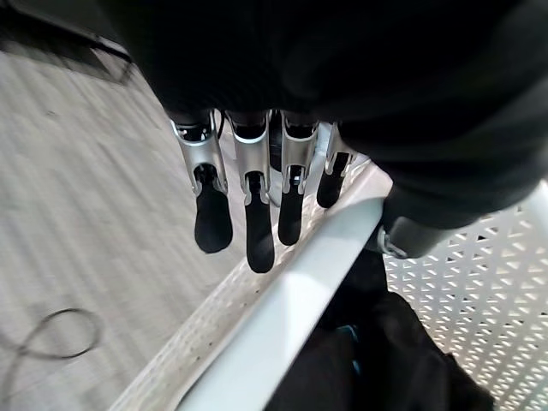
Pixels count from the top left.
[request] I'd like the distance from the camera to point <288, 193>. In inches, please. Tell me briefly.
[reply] Seen from the camera, point <288, 193> lies at a depth of 5 inches.
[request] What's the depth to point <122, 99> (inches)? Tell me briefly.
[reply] Point <122, 99> has a depth from the camera of 57 inches.
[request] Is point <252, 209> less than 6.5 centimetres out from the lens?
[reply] no
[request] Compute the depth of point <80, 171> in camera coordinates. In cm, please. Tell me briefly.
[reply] Seen from the camera, point <80, 171> lies at a depth of 100 centimetres.
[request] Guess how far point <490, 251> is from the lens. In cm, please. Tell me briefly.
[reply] The depth of point <490, 251> is 16 centimetres.
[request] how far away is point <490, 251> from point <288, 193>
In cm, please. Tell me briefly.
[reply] The real-world distance between point <288, 193> and point <490, 251> is approximately 13 centimetres.
